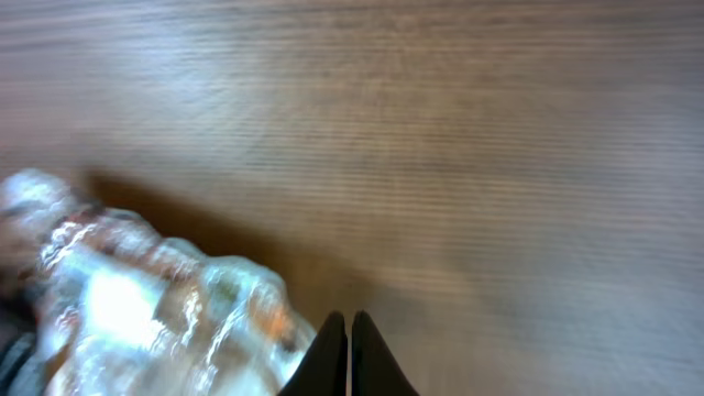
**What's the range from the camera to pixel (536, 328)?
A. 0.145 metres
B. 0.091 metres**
A.

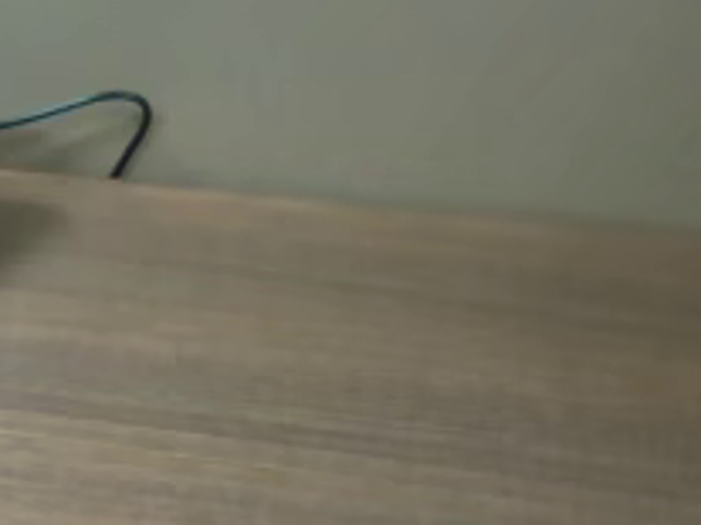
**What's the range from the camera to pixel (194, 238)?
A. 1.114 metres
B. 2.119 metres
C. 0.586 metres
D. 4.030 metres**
C.

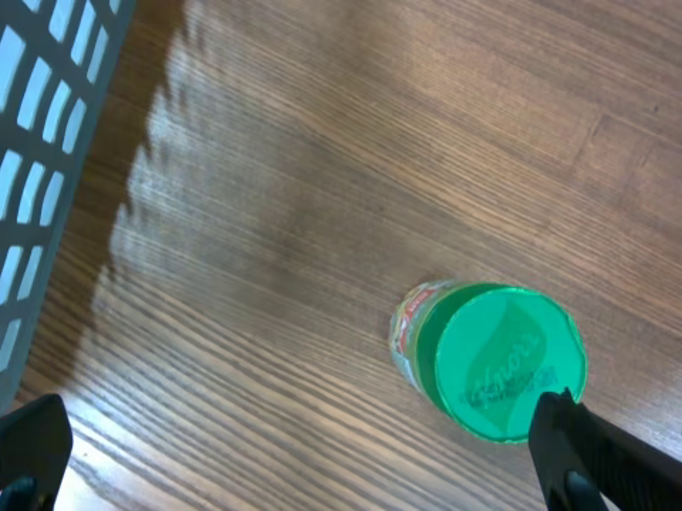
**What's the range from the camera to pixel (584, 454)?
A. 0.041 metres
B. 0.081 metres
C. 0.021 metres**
B.

